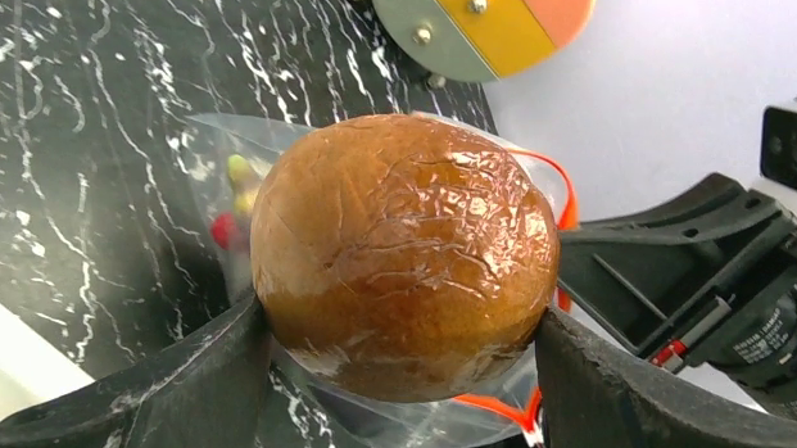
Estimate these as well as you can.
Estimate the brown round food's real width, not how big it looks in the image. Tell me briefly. Approximately 7.1 cm.
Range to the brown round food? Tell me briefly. Estimated at 11.1 cm.
